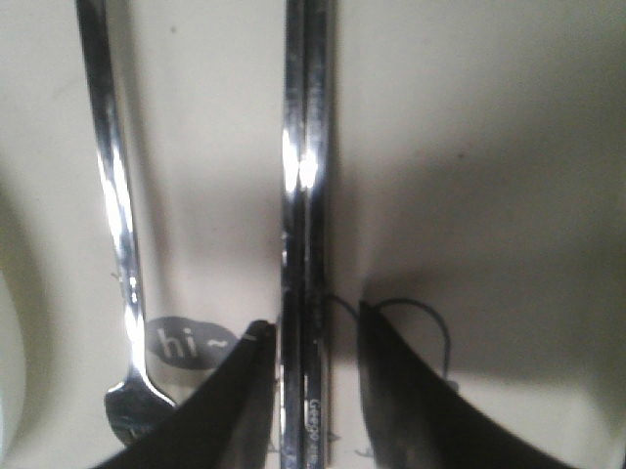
How far forward is the spoon near x=135, y=405, measured from the fingertips along where the gripper points? Answer in millimetres.
Something like 9 mm.
Can you confirm the spoon near x=135, y=405 lies to the right of the end effector? (yes/no)
No
in my own camera frame should I move up or down so I'm pointing straight at the spoon near x=135, y=405
It has to go down to point at the spoon near x=135, y=405.
